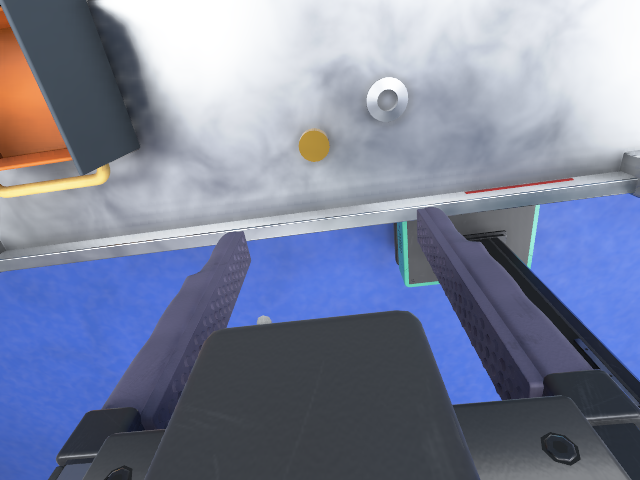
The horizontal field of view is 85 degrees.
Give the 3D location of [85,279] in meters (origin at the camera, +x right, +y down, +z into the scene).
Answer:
(-0.954, 0.161, 1.434)

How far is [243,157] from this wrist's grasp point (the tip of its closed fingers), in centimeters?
19.8

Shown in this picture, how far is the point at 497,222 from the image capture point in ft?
3.408

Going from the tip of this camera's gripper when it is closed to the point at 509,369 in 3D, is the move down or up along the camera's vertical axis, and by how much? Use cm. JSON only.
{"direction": "down", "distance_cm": 3.1}

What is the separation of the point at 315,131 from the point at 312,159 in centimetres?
2.5

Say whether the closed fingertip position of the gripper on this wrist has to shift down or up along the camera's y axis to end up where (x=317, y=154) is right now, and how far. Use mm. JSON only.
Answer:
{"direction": "up", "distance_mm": 76}

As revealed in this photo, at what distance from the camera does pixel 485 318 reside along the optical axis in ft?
0.304

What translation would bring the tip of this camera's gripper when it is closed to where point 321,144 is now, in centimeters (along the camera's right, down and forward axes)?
(-0.4, -8.4, 14.8)

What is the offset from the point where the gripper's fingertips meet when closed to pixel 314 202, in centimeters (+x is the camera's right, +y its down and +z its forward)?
(-1.1, -3.6, 18.6)

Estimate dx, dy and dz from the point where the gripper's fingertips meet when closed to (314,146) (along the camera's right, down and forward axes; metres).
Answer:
(-0.010, -0.082, 0.149)

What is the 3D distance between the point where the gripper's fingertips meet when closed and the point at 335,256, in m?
1.210

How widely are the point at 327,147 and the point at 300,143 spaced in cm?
2.5

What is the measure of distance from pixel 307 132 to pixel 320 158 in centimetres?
2.6

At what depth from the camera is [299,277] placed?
1.421 metres

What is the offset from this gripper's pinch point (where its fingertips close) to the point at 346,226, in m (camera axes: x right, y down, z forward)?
(0.020, -0.011, 0.173)

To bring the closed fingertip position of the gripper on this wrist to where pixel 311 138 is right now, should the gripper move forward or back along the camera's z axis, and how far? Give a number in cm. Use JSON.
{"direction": "forward", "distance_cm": 14.6}

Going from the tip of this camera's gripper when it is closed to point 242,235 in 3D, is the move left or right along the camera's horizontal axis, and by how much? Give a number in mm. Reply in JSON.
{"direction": "left", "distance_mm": 41}

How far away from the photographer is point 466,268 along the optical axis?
11.3 cm

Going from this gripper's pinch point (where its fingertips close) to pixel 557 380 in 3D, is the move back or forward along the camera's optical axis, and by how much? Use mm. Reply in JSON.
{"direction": "back", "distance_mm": 98}

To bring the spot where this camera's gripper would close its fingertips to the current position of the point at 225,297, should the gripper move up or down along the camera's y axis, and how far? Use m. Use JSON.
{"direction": "down", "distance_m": 0.024}
